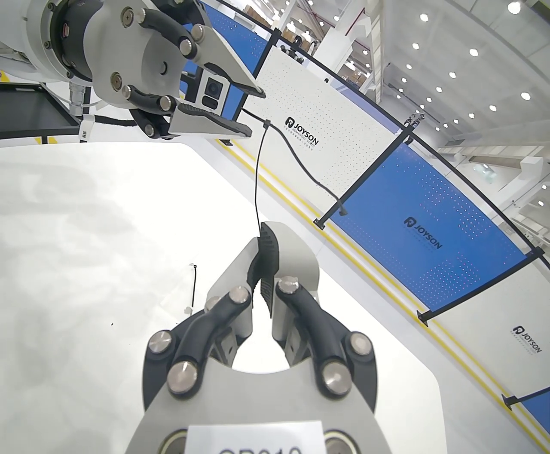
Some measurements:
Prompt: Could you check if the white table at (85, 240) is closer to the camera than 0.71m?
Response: Yes.

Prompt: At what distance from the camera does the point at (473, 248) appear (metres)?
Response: The camera is 1.28m from the point at (473, 248).

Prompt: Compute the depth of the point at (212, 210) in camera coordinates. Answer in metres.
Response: About 0.48m.

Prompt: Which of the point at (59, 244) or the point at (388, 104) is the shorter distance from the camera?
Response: Pretty sure it's the point at (59, 244).

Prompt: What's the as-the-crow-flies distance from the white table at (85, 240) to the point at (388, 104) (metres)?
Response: Close to 5.84m.

